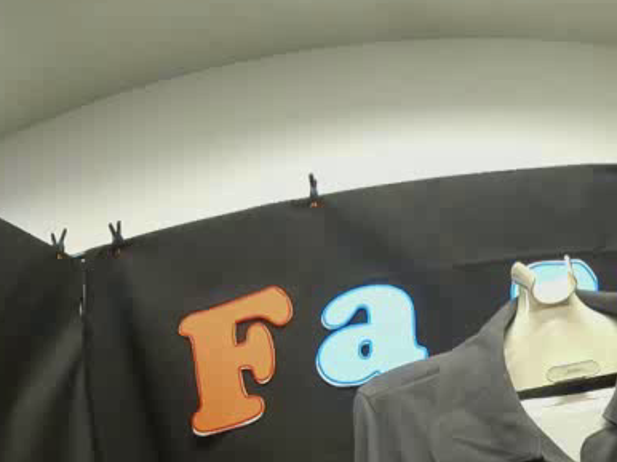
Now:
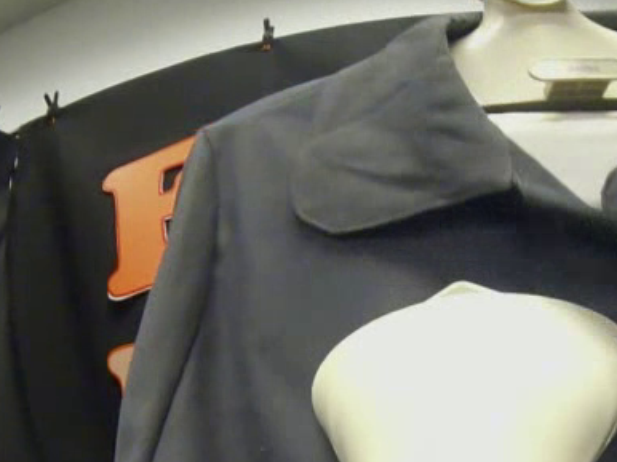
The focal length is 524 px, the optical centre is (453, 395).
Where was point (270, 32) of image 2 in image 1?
[315, 188]
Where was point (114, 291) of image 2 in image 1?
[198, 427]
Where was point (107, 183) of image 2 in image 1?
[183, 327]
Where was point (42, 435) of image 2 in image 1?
out of view
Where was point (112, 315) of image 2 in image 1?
[195, 447]
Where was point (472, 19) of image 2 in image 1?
[512, 314]
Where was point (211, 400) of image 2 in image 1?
out of view
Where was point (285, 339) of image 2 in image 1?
out of view
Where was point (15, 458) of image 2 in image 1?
out of view
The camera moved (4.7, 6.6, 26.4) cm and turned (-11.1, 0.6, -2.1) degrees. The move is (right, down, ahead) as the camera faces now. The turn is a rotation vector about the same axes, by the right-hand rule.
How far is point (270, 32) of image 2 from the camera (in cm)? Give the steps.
Same point in image 1: (315, 188)
Lens distortion: too large to triangulate
Depth ≈ 84.0 cm
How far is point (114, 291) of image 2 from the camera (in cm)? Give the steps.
Same point in image 1: (198, 427)
Lens distortion: too large to triangulate
Depth ≈ 86.5 cm
